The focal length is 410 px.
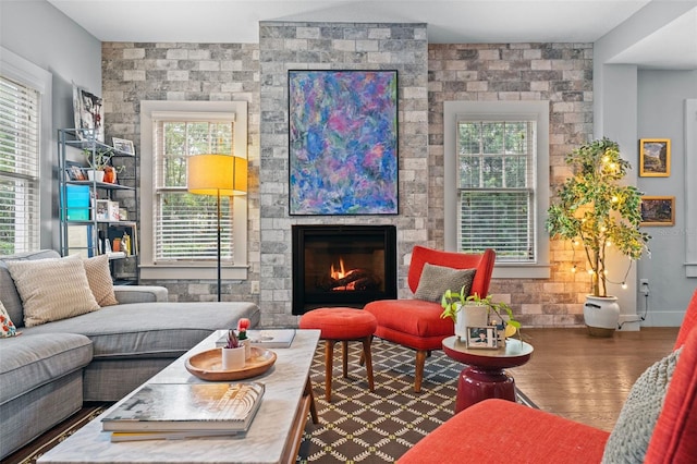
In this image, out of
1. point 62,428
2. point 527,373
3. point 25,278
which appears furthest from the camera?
point 527,373

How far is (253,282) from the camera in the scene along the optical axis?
4508mm

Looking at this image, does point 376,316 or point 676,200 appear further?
point 676,200

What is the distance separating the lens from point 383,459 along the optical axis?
6.07 feet

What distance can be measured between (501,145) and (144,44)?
4017 mm

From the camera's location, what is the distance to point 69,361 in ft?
6.94

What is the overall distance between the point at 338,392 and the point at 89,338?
147 centimetres

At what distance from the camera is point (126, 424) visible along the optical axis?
1111 mm

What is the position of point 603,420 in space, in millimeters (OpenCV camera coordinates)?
(1379, 1020, 2240)

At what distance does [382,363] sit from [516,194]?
2493 mm

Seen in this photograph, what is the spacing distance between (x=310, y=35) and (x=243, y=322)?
3.35 metres

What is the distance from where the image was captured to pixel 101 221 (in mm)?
3807

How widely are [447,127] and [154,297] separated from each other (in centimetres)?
329

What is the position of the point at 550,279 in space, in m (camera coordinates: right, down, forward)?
(2.20, 0.52, 4.51)

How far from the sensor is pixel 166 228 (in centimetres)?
449

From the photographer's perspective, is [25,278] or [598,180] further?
[598,180]

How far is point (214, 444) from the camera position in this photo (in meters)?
1.08

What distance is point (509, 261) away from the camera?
4.50 metres

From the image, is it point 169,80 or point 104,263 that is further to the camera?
point 169,80

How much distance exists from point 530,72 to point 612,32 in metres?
0.81

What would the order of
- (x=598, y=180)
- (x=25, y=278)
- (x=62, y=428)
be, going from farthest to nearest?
(x=598, y=180) → (x=25, y=278) → (x=62, y=428)

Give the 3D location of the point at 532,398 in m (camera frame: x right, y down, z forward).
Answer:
(1.14, 1.03, 2.57)

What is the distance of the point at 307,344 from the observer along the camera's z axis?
6.55ft
